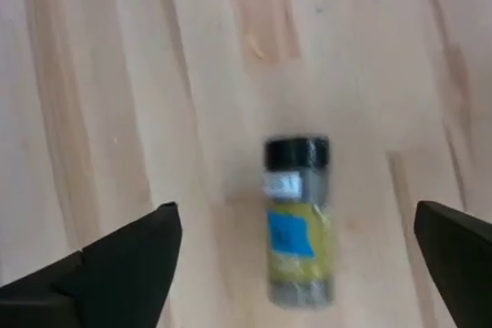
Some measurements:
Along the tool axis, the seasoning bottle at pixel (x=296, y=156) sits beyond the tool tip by 0.11 m.
